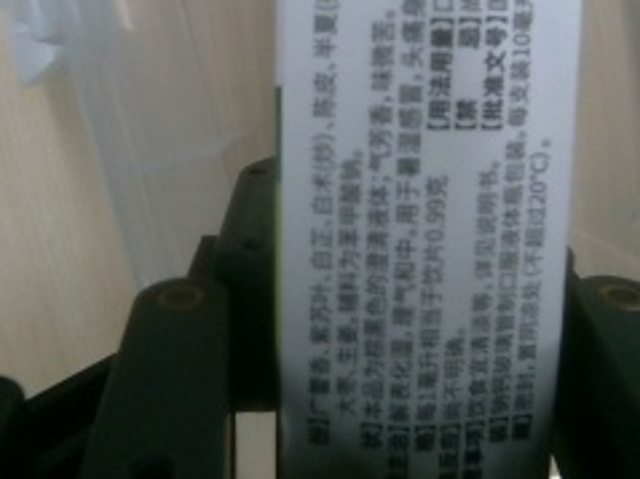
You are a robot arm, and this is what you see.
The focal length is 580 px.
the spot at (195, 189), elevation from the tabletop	0.0 cm
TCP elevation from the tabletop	11.0 cm
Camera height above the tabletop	22.0 cm
